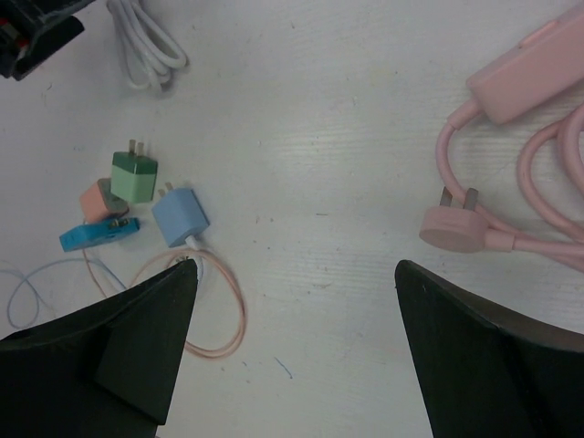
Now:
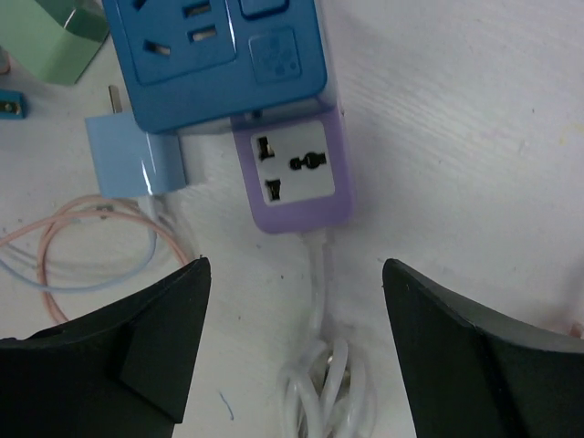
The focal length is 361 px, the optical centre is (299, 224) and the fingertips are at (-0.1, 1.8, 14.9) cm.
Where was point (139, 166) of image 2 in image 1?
[177, 218]
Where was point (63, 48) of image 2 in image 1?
[137, 183]
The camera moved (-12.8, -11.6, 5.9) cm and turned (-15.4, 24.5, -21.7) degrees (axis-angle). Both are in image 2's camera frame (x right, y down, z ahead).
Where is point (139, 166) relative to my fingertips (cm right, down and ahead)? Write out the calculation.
Match in image 1: (177, 218)
Lens distortion: small
With the camera's turn undone = (177, 218) rotated by (15.4, -24.5, 21.7) degrees = (-15, 1)
Parallax in y = 1 - 166 = -165 px
Pixels from centre = 1 - 224 = -223 px
Depth = (focal length × move down - pixels from centre × move ahead) / parallax = (361 × (-11.6) - (-223) × 5.9) / (-165) = (-4187.6 - (-1315.7)) / (-165) = -2871.9 / (-165) = 17.4 cm
Right of the camera = (x - centre x) × depth / focal length = (139 - 299) × 17.4 / 361 = -7.7 cm
Down from the camera = (y - centre y) × depth / focal length = (166 - 224) × 17.4 / 361 = -2.8 cm
Offset = (right, down, depth) - fingertips = (-7.7, -2.8, 17.4) - (-0.1, 1.8, 14.9) = (-7.6, -4.6, 2.5) cm
Between the fingers? no
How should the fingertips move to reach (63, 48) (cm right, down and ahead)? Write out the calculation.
Match in image 1: (137, 183)
Lens distortion: small
With the camera's turn undone = (137, 183) rotated by (15.4, -24.5, 21.7) degrees = (-77, -87)
Parallax in x = -77 - 63 = -140 px
Pixels from centre = -77 - 299 = -376 px
Depth = (focal length × move right - pixels from centre × move ahead) / parallax = (361 × (-12.8) - (-376) × 5.9) / (-140) = (-4620.8 - (-2218.4)) / (-140) = -2402.4 / (-140) = 17.2 cm
Right of the camera ≈ -11.5 cm
Down from the camera ≈ -8.5 cm
Offset = (right, down, depth) - fingertips = (-11.5, -8.5, 17.2) - (-0.1, 1.8, 14.9) = (-11.4, -10.3, 2.3) cm
Between the fingers? no
